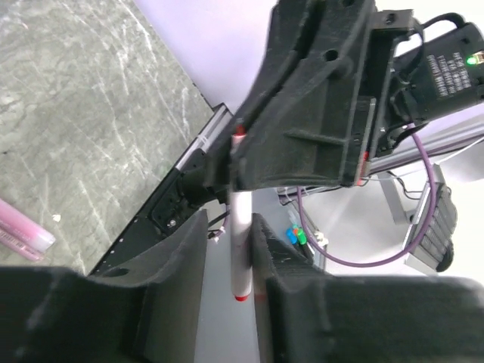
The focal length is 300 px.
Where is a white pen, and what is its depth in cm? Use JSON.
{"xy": [240, 200], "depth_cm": 12.0}
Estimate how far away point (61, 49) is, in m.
0.42
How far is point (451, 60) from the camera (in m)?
0.19
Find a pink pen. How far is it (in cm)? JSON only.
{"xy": [13, 222], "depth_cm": 29.7}
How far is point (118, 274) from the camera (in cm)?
7.2
